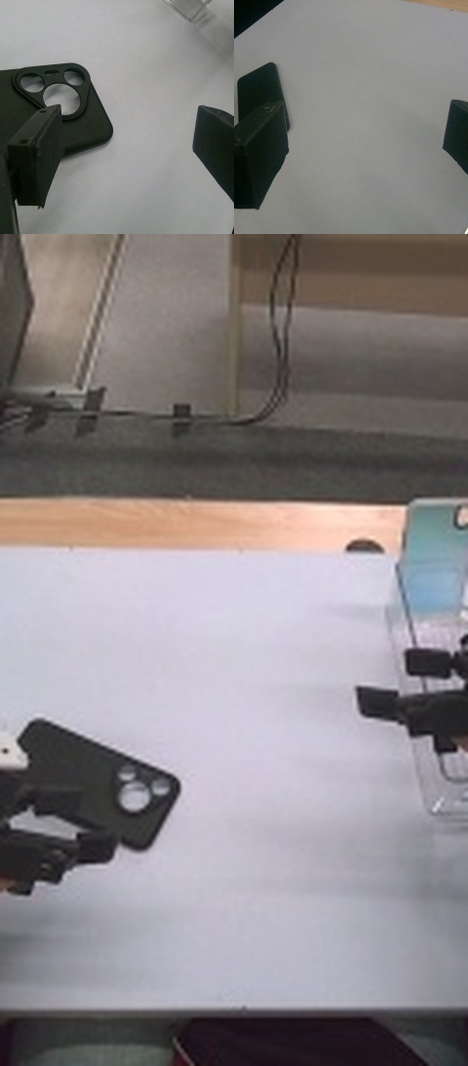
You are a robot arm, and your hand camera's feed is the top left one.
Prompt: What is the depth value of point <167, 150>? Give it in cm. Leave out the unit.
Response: 20

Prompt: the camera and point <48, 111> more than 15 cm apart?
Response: No.

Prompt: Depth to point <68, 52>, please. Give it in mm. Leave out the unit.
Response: 204

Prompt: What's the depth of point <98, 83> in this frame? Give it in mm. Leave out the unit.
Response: 201

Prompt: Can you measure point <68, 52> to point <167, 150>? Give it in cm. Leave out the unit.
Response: 13

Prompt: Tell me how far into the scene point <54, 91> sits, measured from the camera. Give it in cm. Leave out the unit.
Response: 18

